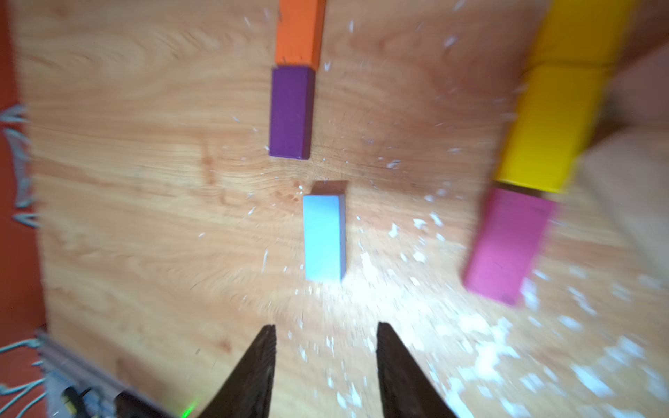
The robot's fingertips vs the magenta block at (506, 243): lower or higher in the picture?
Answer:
Lower
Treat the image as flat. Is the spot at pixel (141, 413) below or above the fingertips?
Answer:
Below
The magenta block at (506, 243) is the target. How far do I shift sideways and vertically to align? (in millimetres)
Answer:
Right by 101 millimeters, up by 9 millimeters
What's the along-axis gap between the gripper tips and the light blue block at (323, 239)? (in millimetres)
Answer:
About 80 millimeters
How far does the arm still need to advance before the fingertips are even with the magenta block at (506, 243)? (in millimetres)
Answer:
About 49 millimeters
